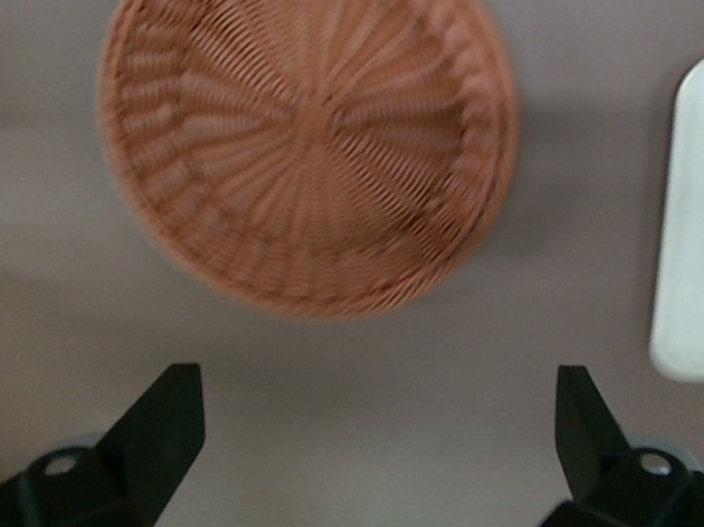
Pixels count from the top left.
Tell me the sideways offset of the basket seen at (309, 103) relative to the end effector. Left by 7.6 centimeters
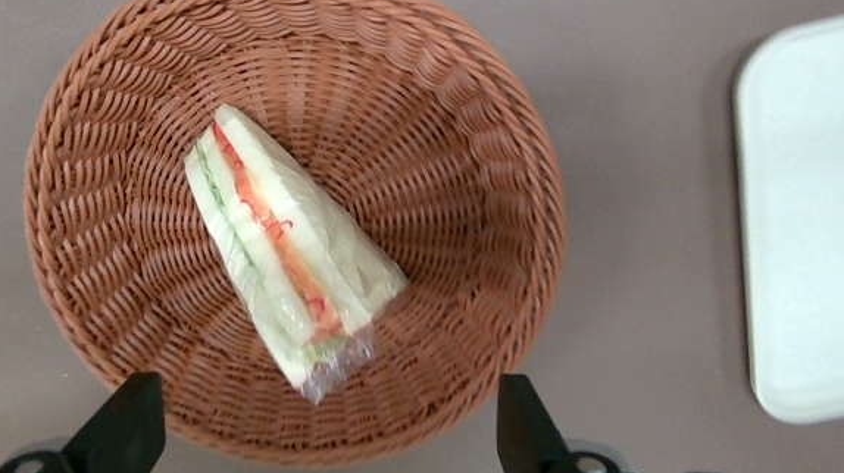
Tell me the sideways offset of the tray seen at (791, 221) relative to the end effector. Right by 27.5 centimeters
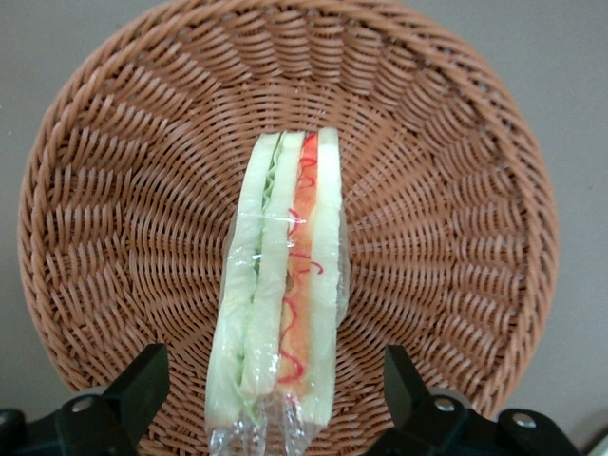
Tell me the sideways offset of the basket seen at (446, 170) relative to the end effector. Right by 9.8 centimeters
